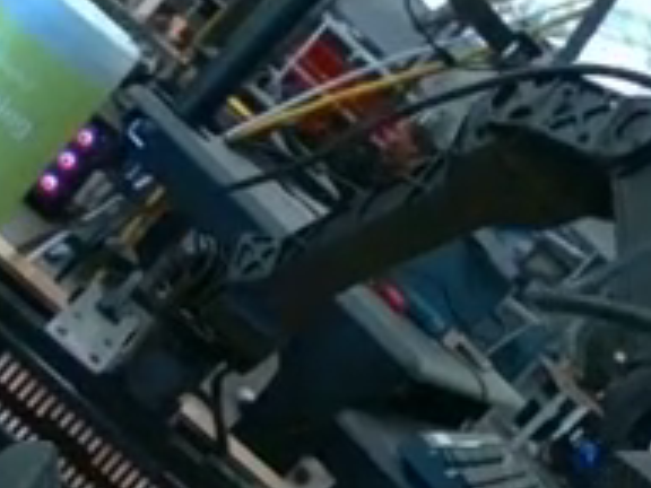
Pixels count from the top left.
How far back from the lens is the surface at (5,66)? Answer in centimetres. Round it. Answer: 63 centimetres
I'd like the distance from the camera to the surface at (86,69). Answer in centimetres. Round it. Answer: 65 centimetres
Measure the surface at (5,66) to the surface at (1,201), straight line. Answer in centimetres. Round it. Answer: 9 centimetres
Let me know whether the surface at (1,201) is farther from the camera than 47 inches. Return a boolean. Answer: false
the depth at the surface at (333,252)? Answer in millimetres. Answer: 711 millimetres
